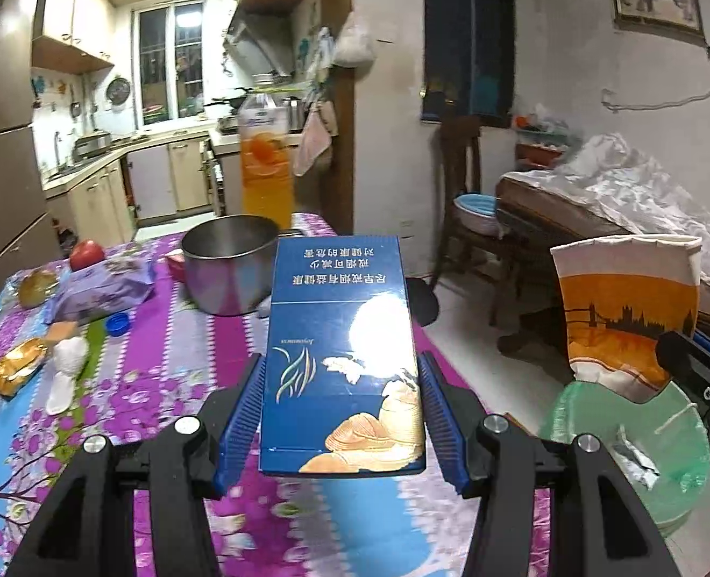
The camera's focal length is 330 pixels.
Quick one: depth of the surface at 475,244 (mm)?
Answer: 1463 mm.
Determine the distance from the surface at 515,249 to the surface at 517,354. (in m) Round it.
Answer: 0.48 m.
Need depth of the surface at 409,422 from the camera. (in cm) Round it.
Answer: 10 cm.
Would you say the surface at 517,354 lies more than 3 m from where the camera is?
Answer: No.
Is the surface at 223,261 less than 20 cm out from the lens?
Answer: No.
